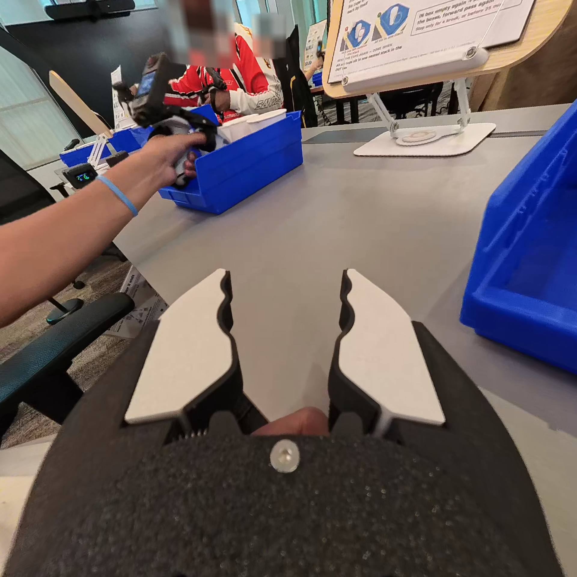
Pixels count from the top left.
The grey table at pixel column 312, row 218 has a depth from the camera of 14in.
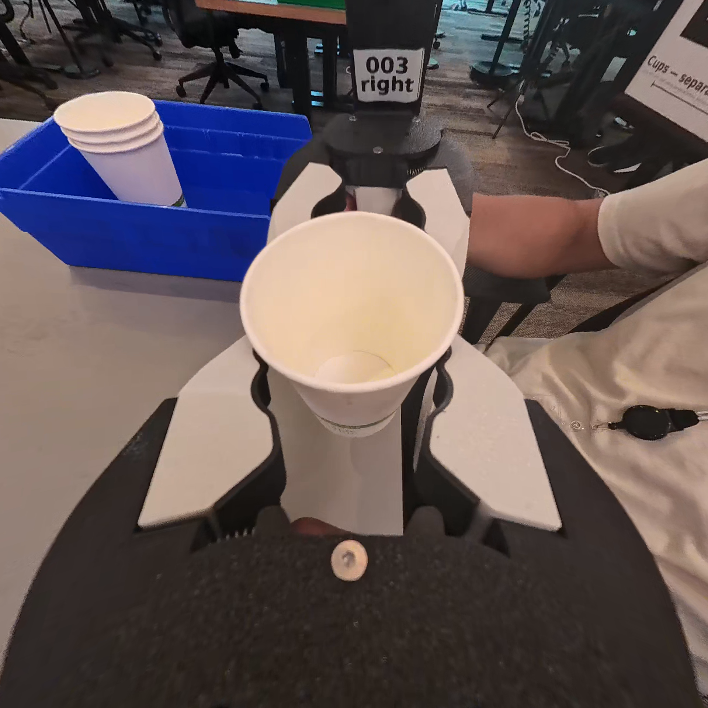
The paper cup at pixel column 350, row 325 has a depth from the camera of 6in.
